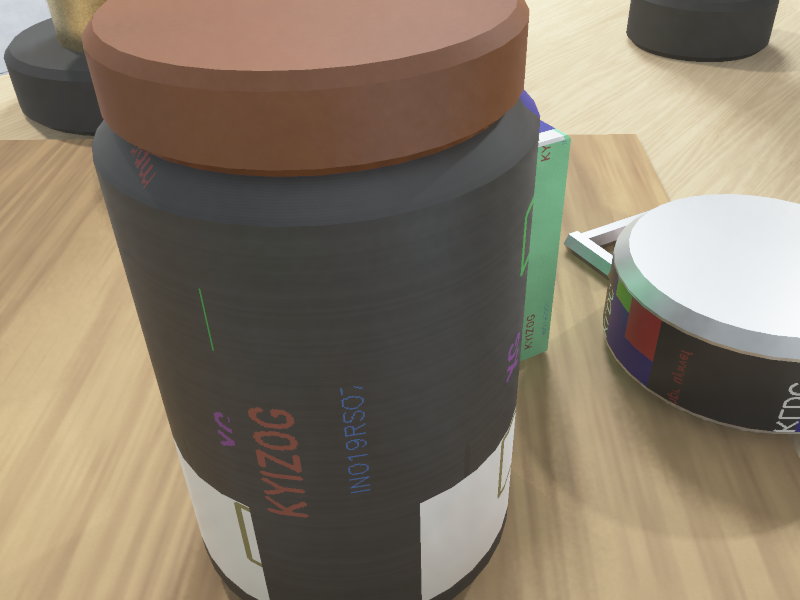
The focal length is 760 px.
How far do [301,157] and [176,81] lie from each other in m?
0.019

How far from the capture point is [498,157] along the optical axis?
0.383ft

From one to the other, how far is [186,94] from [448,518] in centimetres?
9.6

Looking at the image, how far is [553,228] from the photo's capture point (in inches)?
8.61

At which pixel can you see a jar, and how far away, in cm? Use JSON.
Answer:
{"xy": [327, 274], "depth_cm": 11.0}

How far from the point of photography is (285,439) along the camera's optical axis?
0.131 m

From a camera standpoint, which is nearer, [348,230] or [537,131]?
[348,230]

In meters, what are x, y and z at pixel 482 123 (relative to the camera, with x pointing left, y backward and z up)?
(-0.012, -0.112, 0.026)

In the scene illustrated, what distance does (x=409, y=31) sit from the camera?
10.9cm

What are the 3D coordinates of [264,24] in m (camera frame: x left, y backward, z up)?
(0.020, -0.114, 0.041)

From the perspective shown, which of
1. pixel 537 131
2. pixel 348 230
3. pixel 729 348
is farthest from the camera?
pixel 729 348

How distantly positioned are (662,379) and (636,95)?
0.256 m

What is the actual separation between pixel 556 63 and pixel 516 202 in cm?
38.1

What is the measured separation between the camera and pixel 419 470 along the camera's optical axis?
0.140m

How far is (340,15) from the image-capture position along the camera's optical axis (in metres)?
0.116

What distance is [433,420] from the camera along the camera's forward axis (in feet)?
0.441

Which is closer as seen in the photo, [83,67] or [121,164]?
[121,164]

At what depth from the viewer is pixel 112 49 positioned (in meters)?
0.107
